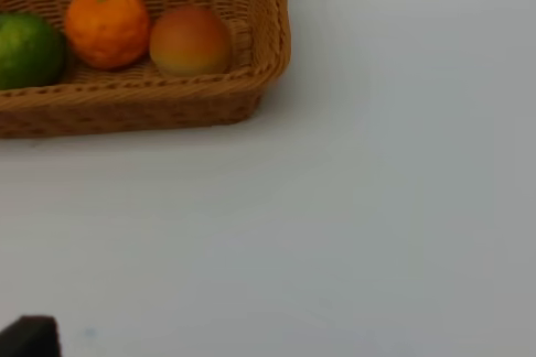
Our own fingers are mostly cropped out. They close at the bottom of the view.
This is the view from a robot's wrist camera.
Along the gripper's forward direction, how far do the fingertips have left to the tan basket at column 105, row 109 (mm)? Return JSON. Answer: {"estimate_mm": 395}
Please say if the tan basket at column 105, row 109 is on the left or right of the tool. Return JSON. Answer: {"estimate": "left"}
